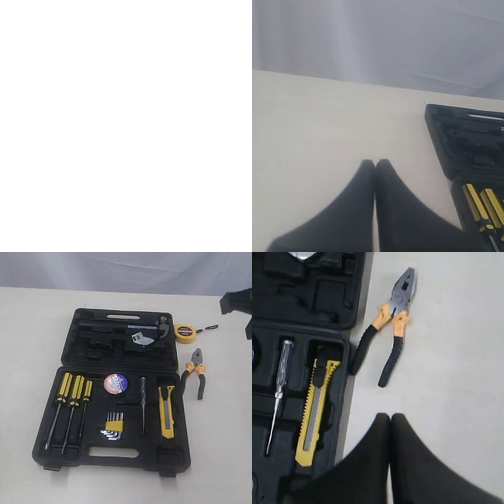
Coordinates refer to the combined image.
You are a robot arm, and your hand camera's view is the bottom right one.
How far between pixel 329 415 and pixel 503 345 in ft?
0.777

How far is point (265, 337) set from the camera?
0.330 meters

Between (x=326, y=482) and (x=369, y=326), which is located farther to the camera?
(x=369, y=326)

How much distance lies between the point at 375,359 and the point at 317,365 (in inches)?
3.02

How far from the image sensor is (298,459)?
1.057 feet

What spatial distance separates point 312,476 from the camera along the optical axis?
320 millimetres

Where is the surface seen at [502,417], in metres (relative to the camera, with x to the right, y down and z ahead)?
(0.155, 0.050, 0.323)

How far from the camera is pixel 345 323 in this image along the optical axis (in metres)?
0.329

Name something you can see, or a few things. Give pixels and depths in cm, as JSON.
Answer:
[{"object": "knife", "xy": [315, 412], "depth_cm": 32.8}, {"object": "pliers", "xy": [396, 307], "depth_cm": 32.6}]

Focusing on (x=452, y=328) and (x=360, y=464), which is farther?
(x=452, y=328)

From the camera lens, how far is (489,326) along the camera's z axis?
1.075 feet

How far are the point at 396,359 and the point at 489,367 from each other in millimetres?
118

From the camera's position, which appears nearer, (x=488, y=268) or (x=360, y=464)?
(x=360, y=464)

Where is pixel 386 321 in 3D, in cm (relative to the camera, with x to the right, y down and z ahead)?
(1.1, -7.3, 32.8)

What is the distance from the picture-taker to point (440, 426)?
0.329 metres

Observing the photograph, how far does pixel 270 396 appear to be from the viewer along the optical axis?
34.3 cm

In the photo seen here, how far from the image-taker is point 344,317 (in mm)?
338

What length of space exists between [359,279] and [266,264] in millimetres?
120
